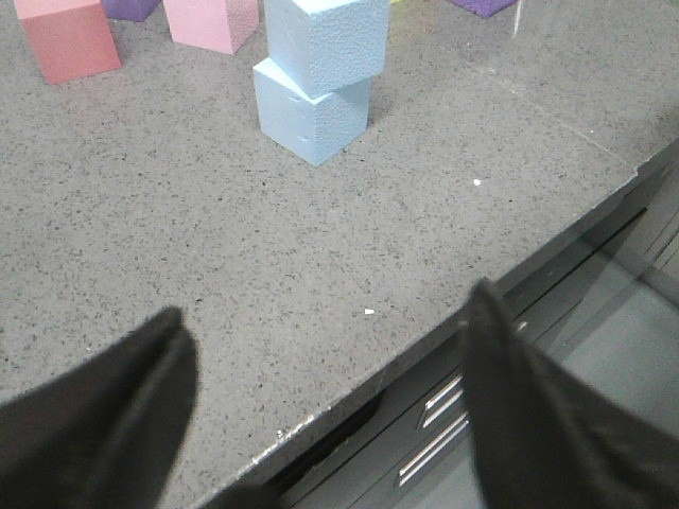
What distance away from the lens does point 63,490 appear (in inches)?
2.64

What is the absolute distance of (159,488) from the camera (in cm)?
9.2

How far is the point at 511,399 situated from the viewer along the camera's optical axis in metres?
0.091

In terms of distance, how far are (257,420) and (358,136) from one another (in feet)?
0.755

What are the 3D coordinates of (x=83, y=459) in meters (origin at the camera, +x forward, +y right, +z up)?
(0.071, -0.035, -0.031)

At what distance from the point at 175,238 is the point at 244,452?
0.147 metres

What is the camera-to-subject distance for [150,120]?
0.417 m

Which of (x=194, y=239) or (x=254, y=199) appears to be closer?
(x=194, y=239)

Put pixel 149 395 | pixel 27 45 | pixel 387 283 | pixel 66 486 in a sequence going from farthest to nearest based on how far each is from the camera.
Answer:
pixel 27 45 → pixel 387 283 → pixel 149 395 → pixel 66 486

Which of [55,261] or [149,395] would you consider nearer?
[149,395]

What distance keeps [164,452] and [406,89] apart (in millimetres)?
405

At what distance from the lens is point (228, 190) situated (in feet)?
1.214

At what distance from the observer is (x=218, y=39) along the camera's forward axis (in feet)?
1.549

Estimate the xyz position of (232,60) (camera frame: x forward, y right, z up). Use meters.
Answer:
(0.473, -0.097, 0.154)

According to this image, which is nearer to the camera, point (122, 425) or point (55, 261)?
point (122, 425)

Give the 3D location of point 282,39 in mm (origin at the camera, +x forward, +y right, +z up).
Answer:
(339, -37, 124)

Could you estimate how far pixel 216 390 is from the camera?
10.90 inches

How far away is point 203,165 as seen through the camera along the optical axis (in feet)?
1.263

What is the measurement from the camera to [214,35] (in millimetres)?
469

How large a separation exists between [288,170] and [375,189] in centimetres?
6.6

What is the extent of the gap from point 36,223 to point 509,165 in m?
0.335

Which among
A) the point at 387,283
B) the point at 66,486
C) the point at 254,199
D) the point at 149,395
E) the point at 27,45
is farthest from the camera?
the point at 27,45

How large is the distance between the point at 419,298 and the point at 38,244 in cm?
24.4
